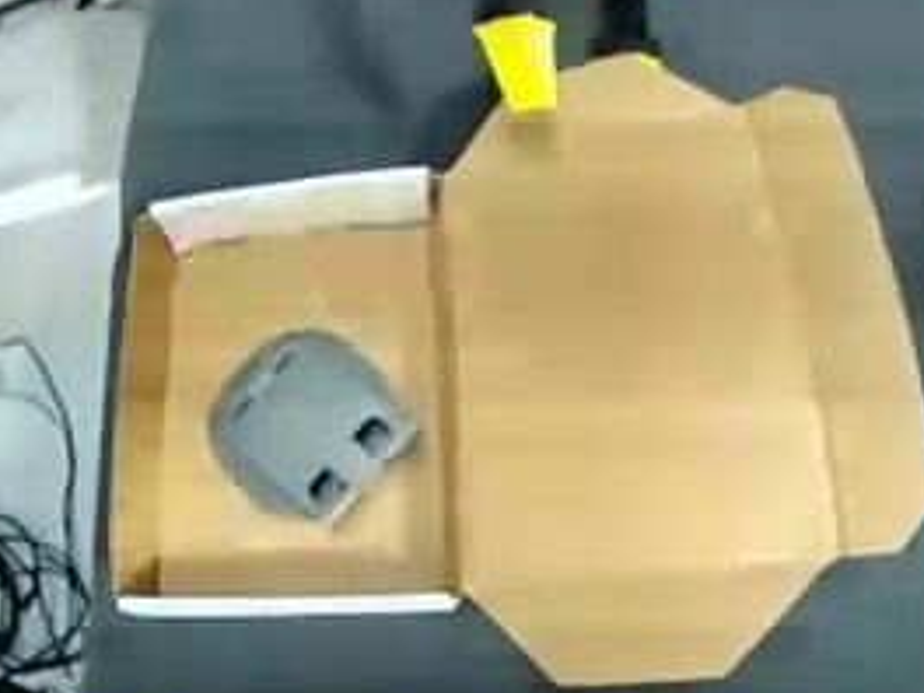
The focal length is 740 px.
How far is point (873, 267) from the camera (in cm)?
24.3
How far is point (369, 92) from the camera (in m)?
0.391
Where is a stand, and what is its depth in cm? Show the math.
Location: (309, 421)
Edge pixels: (242, 490), (371, 362)
Apparent size = √((371 − 242)² + (490 − 362)²) = 182 px
Actual size ≈ 8.4 cm
Depth = focal length × actual size ÷ apparent size = 740 × 8.4 ÷ 182 = 34.2 cm
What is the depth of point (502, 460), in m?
0.286
